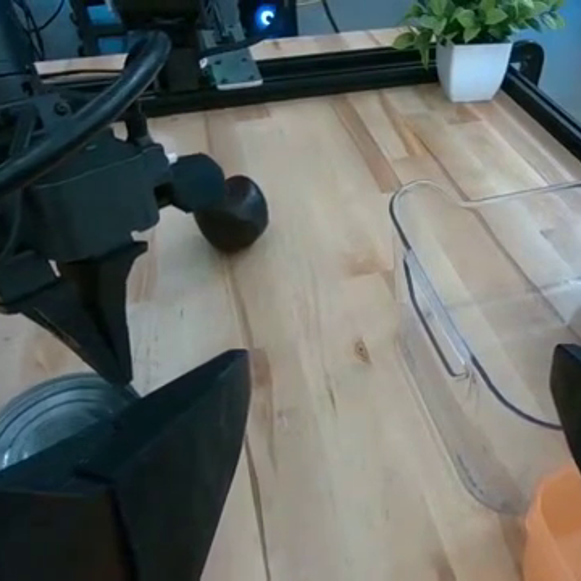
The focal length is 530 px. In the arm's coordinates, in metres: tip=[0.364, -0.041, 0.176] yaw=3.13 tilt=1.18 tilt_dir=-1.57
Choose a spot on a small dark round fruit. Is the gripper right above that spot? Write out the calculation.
Small dark round fruit: at (234, 218)
Where the gripper would land: below the image
Offset right in the image ≈ -0.110 m
Offset up in the image ≈ 0.248 m
Image right, in the arm's axes = (cos(yaw), sin(yaw)) = (cos(3.13), sin(3.13)) = (-1.000, 0.012)
Image up, in the arm's axes = (-sin(yaw), cos(yaw)) = (-0.012, -1.000)
Move = offset right × image right + offset up × image up = -0.110 × (-1.000, 0.012) + 0.248 × (-0.012, -1.000) = (0.107, -0.249) m
Goal = tip + move = (0.364, -0.041) + (0.107, -0.249) = (0.471, -0.290) m
Length of the move = √(0.107² + (-0.249)²) = 0.271 m
Lined up (within 0.02 m)? 0.271 ≥ 0.02, so no
